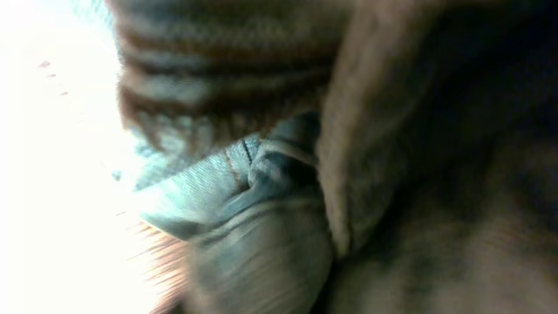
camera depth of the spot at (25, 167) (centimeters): 6.9
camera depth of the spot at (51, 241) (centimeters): 7.9
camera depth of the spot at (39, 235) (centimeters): 7.7
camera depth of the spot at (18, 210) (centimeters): 7.3
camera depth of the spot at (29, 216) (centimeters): 7.4
